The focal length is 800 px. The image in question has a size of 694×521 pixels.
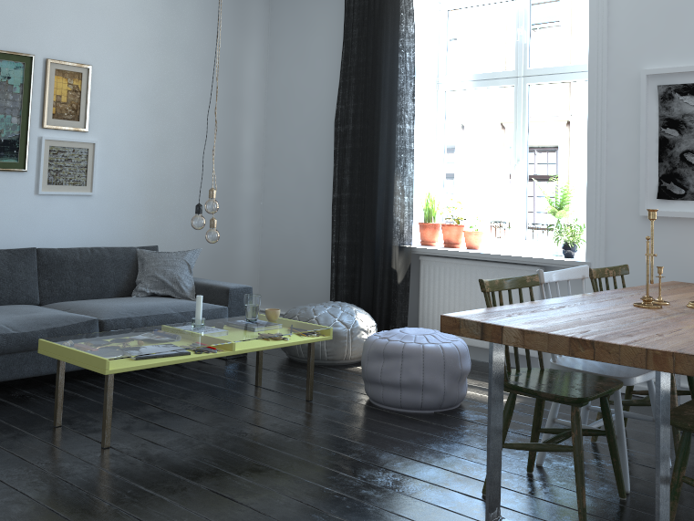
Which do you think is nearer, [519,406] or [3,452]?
[3,452]

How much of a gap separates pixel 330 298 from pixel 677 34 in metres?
3.24

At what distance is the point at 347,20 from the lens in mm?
6248

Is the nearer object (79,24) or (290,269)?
(79,24)

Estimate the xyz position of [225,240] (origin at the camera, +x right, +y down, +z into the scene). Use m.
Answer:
(-1.04, -0.18, 6.94)

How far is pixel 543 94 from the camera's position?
5802 millimetres

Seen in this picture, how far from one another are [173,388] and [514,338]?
8.49 ft

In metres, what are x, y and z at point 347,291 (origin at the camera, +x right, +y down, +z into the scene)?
(0.00, 0.23, 6.34)

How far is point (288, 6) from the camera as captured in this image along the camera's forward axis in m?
6.90

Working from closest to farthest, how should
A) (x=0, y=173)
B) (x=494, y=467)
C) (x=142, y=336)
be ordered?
(x=494, y=467)
(x=0, y=173)
(x=142, y=336)

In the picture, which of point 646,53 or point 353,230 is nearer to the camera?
point 646,53

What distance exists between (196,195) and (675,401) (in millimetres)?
4167

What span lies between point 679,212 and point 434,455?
2.15m

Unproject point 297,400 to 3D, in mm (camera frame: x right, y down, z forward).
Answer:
(-271, 756, 4598)

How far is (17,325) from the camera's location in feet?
14.9

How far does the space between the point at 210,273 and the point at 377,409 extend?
2.80 metres

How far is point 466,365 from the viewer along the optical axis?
4513mm

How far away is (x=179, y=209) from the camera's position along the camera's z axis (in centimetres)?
656

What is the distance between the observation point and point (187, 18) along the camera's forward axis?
6421 millimetres

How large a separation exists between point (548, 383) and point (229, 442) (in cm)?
150

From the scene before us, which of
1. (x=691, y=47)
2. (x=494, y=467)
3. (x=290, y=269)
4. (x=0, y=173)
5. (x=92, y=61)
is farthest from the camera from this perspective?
(x=290, y=269)

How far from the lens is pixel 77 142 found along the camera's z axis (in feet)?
19.1

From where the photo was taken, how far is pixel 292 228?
6.95 metres
